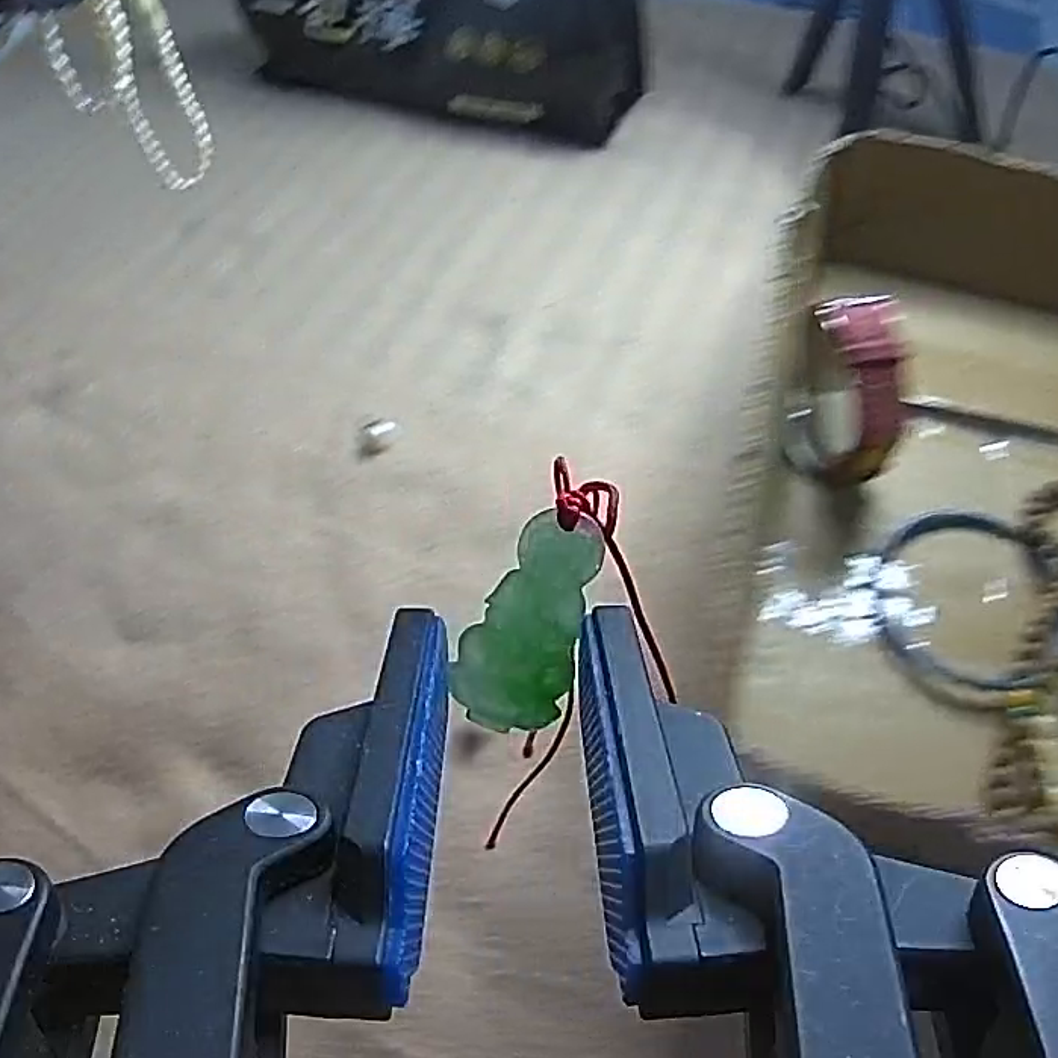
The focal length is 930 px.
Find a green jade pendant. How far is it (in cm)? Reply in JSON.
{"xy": [510, 677], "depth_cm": 11.9}
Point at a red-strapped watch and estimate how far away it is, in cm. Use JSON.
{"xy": [854, 336], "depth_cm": 26.3}
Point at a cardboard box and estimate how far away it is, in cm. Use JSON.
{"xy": [1057, 301], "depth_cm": 34.4}
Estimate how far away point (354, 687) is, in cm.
26.0
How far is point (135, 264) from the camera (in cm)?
40.8
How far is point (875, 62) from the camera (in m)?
0.376
